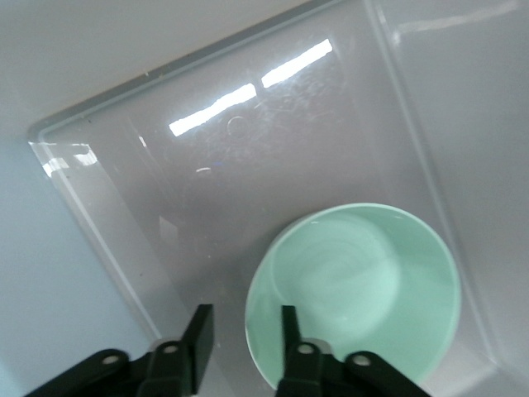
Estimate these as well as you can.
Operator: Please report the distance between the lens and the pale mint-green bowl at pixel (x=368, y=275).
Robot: The distance between the lens and the pale mint-green bowl is 22.1 cm.
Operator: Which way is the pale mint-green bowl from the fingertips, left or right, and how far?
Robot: Centering the tool tip on the pale mint-green bowl calls for a sideways translation of 8.0 cm right.
